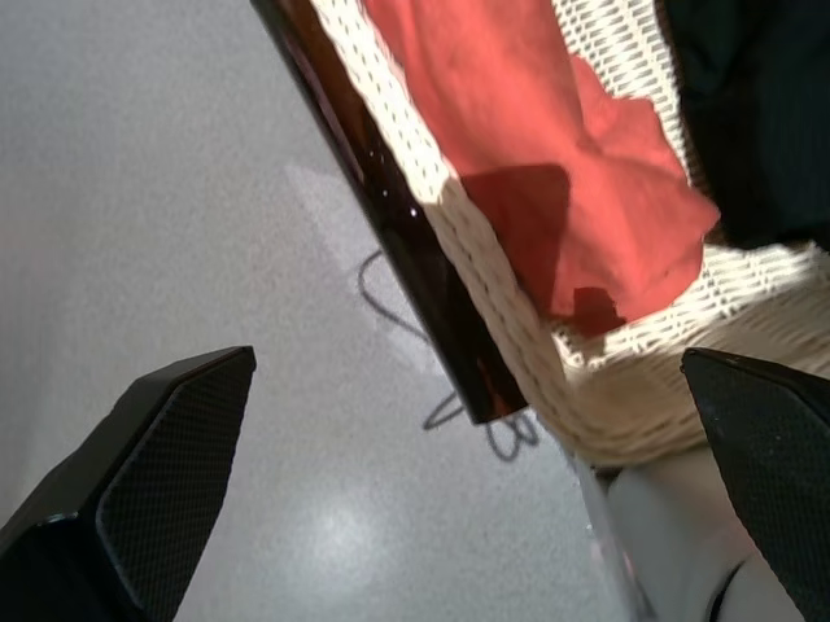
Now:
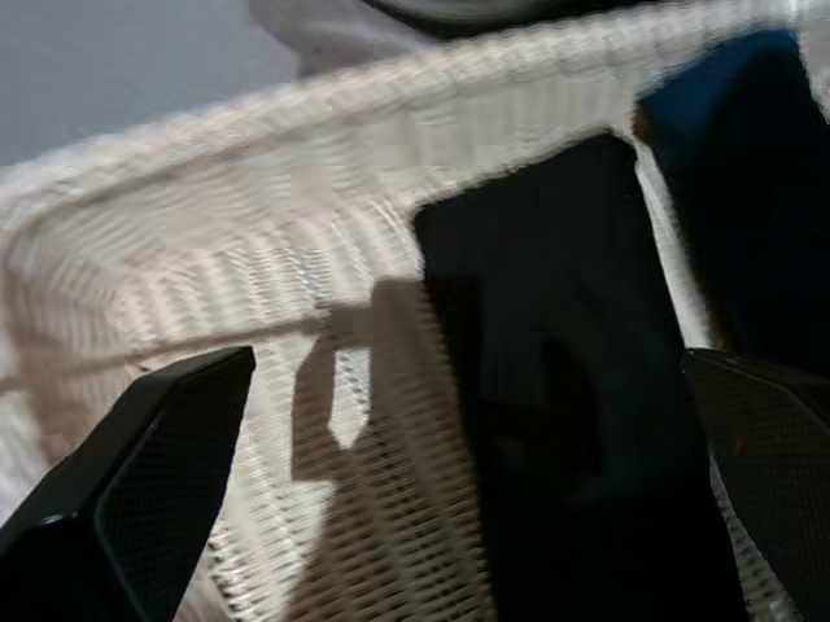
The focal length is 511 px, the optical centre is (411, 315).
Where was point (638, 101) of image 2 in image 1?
out of view
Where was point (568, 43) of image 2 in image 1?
out of view
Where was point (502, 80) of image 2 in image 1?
out of view
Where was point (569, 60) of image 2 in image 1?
out of view
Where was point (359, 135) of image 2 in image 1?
out of view
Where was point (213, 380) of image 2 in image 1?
on the gripper
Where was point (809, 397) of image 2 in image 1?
on the gripper
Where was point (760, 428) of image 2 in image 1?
on the gripper
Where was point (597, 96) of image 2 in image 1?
out of view
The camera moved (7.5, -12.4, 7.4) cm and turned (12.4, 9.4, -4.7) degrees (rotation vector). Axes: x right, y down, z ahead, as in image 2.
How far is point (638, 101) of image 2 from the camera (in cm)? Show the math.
In image 1: out of view, so can't triangulate
Depth ~ 24.3 cm
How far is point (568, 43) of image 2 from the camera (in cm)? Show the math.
In image 1: out of view, so can't triangulate
Depth ~ 19.7 cm
